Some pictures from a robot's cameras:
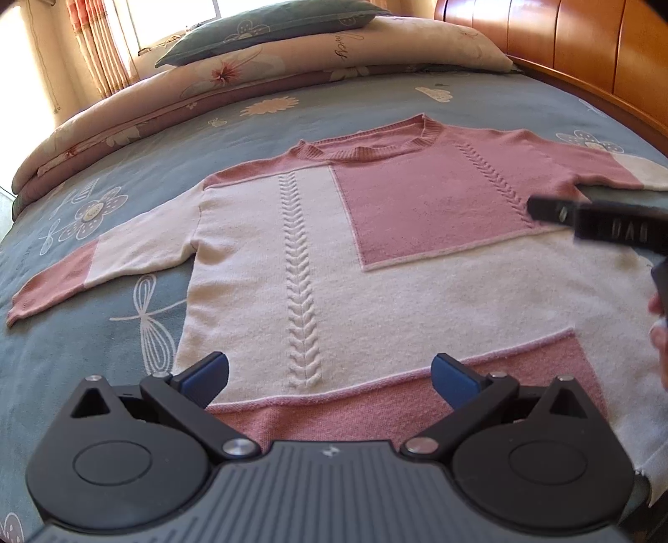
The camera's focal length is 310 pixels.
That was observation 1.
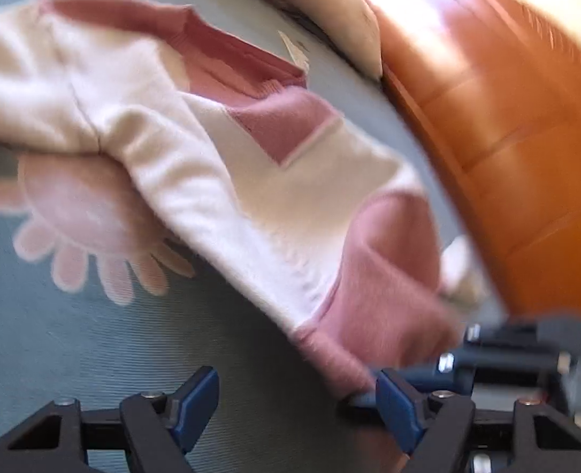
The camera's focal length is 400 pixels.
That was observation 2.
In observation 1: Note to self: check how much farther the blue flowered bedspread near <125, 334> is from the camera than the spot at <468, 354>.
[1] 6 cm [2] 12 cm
1
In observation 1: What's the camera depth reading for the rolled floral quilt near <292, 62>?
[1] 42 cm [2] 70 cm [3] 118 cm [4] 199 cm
2
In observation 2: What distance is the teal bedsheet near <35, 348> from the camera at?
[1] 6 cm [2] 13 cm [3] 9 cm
2
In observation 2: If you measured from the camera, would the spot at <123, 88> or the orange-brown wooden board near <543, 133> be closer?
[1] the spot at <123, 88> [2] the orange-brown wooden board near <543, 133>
1
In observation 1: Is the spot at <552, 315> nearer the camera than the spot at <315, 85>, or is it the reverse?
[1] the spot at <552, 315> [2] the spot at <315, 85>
1
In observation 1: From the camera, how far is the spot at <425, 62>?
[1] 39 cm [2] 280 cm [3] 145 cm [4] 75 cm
4
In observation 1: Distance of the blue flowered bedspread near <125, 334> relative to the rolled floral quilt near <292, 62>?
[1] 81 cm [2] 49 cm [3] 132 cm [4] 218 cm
1
